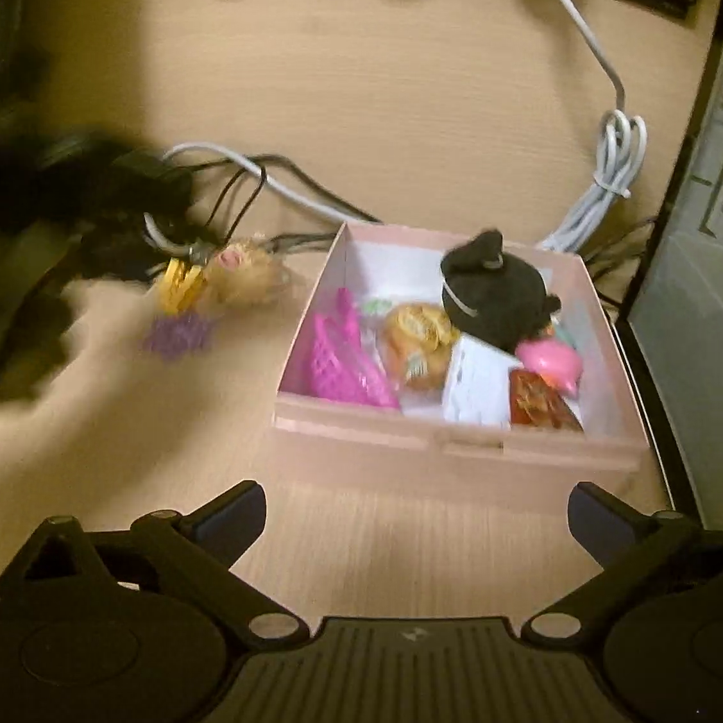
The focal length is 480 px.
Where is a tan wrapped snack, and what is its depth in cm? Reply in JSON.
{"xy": [246, 272], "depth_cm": 37.3}
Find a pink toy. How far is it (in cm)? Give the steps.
Pixel: (550, 356)
Edge pixels: (525, 341), (580, 379)
Span in pixels = √((580 − 525)² + (379 − 341)²) = 67 px
Physical span ≈ 4.8 cm
Depth = focal length × physical span ÷ span in pixels = 480 × 4.8 ÷ 67 = 34.4 cm
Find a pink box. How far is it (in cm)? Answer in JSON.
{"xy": [453, 445], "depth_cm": 24.6}
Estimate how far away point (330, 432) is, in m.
0.245
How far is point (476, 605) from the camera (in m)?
0.218
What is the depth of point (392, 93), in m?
0.381
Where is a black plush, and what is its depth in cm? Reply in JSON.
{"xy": [492, 292], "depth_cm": 32.6}
